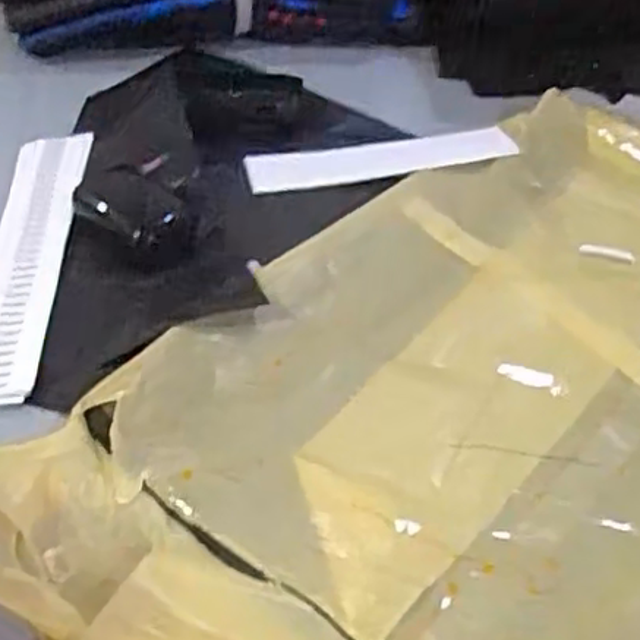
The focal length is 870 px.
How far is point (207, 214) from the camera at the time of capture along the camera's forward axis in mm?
565

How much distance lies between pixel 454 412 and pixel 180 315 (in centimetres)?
16.3

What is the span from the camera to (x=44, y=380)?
1.470 feet

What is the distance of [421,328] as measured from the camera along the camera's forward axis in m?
0.514

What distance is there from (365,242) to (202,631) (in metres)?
0.281

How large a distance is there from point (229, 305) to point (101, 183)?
0.434ft

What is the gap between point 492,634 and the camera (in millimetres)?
372

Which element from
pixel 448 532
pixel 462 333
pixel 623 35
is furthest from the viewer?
pixel 623 35

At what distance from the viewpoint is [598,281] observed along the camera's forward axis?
1.820ft

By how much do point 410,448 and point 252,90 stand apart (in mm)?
354

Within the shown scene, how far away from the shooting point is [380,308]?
51.9cm

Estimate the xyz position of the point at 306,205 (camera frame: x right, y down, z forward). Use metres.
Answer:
(-0.010, -0.079, 0.595)

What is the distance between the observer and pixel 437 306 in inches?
20.82

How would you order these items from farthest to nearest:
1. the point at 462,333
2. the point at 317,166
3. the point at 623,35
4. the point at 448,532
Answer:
the point at 623,35 → the point at 317,166 → the point at 462,333 → the point at 448,532

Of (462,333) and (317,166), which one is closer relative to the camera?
(462,333)

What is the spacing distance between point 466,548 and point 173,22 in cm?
49.5

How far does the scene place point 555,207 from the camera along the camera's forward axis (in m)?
0.607

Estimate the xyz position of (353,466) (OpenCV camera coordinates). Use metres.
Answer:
(0.016, 0.072, 0.432)

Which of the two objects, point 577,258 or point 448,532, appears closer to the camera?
point 448,532

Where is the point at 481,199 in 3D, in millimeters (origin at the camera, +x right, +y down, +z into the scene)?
(111, -84, 607)

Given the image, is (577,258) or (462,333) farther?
(577,258)

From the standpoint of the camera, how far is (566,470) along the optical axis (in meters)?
0.447

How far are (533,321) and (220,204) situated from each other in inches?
8.58
